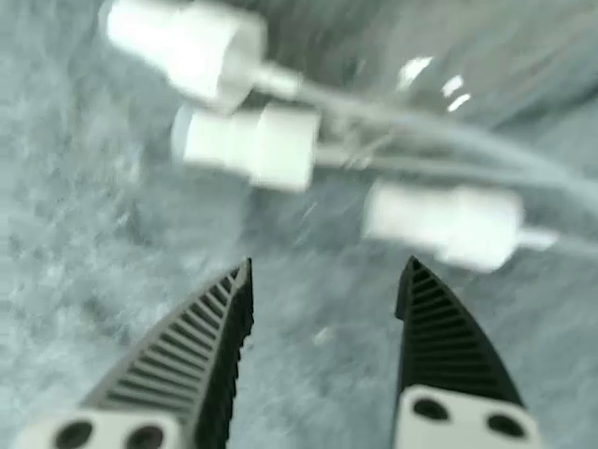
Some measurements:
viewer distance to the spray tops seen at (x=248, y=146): 115mm
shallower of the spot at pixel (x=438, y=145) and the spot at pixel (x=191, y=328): the spot at pixel (x=191, y=328)
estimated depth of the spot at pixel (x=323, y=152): 125mm
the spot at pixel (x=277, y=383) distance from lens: 152mm
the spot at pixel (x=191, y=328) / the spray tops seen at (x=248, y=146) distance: 49mm
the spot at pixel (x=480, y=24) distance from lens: 115mm
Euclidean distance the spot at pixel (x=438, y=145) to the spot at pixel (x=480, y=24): 33mm
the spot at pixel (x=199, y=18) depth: 105mm
